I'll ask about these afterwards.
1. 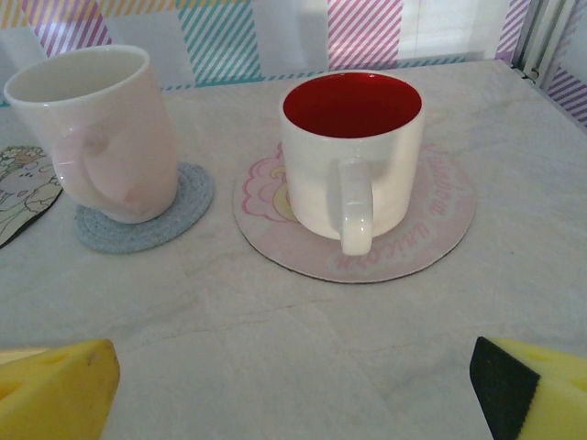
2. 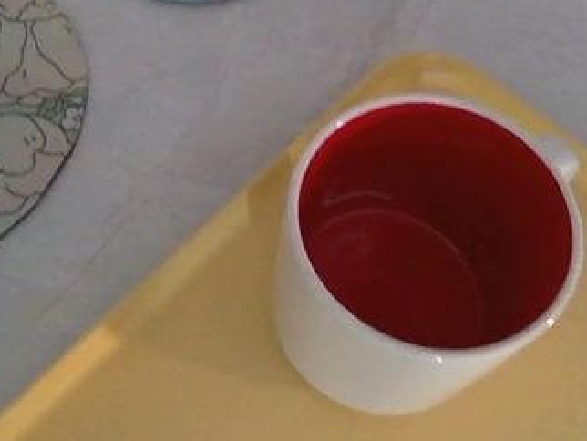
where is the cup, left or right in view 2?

Right.

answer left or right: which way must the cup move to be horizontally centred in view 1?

Right.

